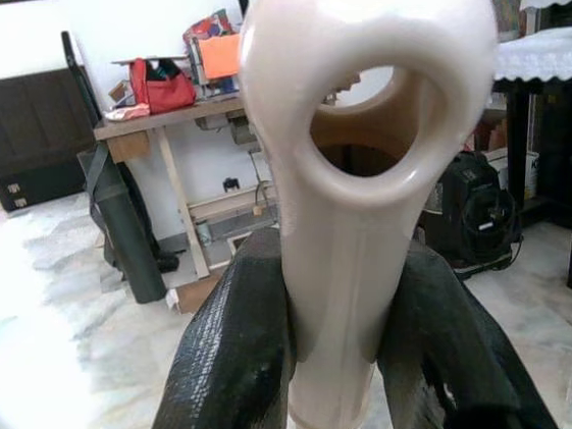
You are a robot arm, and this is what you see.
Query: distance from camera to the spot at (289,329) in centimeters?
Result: 7.3 cm
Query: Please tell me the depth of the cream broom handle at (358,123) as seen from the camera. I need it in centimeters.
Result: 6.4 cm
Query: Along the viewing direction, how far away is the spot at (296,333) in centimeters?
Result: 7.8 cm
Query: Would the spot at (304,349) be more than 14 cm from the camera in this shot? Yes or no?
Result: no
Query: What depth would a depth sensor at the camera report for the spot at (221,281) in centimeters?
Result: 7.8 cm
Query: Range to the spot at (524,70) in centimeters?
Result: 124.7 cm
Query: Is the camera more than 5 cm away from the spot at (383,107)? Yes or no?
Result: yes
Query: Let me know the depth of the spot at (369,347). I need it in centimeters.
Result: 7.9 cm
